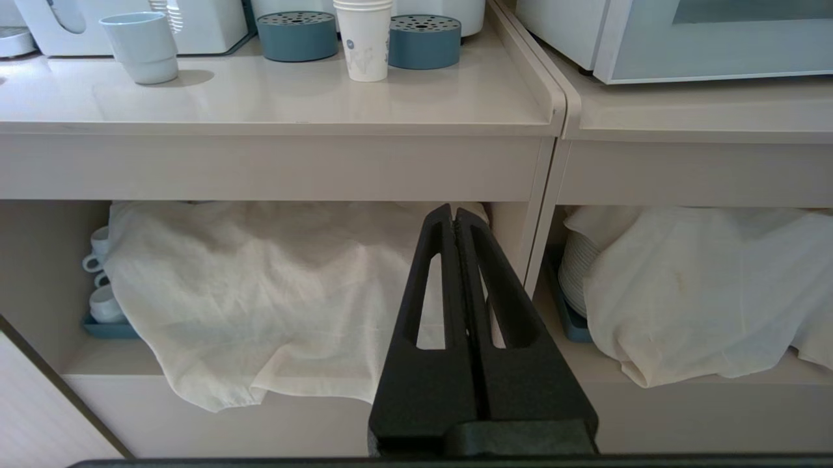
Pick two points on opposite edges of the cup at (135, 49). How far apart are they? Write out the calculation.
Actual span ≈ 7.3 cm
Edges: (114, 56), (173, 38)
Apparent span = √((173 − 114)² + (56 − 38)²) = 62 px
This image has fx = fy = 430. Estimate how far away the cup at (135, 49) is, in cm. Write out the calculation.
Distance from the camera = focal length × actual span / apparent span = 430 × 7.3 / 62 = 50.6 cm
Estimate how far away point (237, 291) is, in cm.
76.0
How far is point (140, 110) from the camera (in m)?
0.49
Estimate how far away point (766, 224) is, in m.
0.68
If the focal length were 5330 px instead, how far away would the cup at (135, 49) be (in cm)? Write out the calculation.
Distance from the camera = focal length × actual span / apparent span = 5330 × 7.3 / 62 = 627.6 cm
